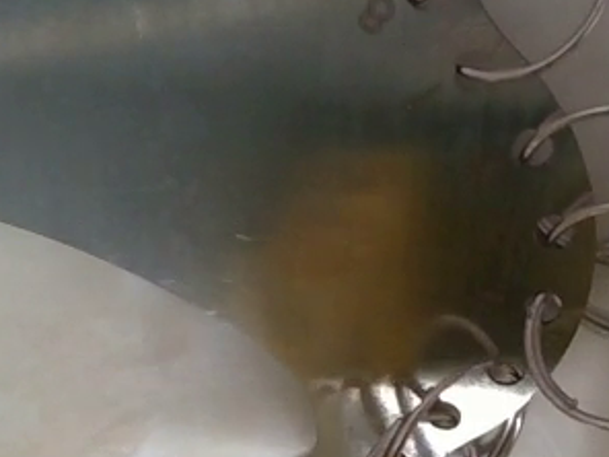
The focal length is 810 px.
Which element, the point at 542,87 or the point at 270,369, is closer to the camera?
the point at 542,87

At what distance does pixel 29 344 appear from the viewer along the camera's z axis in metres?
0.110

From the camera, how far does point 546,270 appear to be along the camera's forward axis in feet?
0.286

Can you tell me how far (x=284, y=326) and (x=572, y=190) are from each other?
0.038m

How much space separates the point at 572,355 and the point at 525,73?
3.6 cm

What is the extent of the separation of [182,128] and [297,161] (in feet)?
0.044

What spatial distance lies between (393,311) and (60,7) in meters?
0.049

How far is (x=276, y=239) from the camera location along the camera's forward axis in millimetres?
95

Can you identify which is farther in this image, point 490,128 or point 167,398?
point 167,398

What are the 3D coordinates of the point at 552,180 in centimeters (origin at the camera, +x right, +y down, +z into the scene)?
(2.7, -0.5, 8.4)

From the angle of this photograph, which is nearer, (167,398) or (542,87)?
(542,87)

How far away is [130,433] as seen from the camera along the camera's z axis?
0.363 ft

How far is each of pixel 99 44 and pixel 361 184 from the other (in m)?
0.032

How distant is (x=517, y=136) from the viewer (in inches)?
3.30

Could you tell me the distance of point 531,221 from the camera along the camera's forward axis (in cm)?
8.6

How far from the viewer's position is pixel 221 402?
0.107 metres

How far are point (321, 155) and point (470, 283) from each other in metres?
0.022

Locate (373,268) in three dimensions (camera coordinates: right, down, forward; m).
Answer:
(0.008, 0.005, 0.092)

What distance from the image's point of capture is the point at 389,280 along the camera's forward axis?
9.2 cm

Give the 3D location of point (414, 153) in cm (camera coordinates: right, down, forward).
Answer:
(1.2, -0.8, 8.7)

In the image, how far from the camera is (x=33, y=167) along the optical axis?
10.1 centimetres
